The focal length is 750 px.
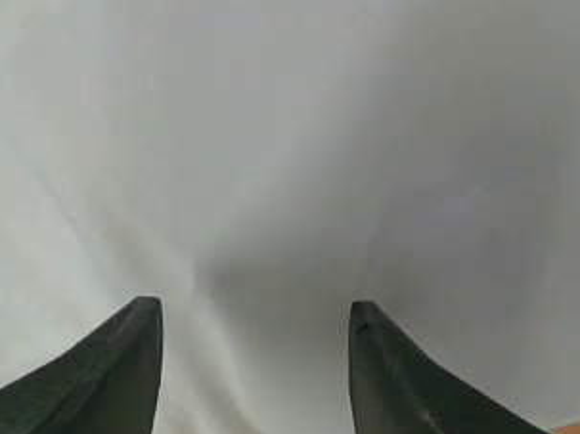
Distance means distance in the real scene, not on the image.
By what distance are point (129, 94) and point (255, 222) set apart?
0.120 feet

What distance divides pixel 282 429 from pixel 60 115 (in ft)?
0.291

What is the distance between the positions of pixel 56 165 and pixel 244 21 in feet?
0.178

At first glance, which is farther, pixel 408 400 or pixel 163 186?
pixel 163 186

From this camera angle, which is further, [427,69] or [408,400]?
[427,69]

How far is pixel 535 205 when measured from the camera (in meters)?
0.146

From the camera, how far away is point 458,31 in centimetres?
13.3

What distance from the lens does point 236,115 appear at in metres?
0.147

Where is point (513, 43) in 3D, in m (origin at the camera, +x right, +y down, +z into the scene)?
(0.040, -0.031, 0.132)

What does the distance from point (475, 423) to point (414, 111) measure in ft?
0.231

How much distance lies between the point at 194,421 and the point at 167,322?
0.030 m

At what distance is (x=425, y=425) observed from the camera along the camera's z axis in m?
0.085

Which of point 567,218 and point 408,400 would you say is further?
point 567,218

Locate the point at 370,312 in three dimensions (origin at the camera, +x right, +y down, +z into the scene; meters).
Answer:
(0.015, 0.018, 0.136)

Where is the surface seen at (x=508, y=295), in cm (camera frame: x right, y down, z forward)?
(4.5, 1.6, 15.5)

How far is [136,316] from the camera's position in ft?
0.436

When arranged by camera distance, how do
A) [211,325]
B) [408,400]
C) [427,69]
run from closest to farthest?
1. [408,400]
2. [427,69]
3. [211,325]

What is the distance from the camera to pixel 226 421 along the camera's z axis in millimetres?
181

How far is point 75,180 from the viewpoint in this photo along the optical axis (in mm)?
162

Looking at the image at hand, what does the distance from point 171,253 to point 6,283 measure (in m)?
0.046

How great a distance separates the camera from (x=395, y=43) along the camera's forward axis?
13.6 cm

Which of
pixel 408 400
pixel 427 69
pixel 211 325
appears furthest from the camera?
pixel 211 325

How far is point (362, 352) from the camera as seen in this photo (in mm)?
123
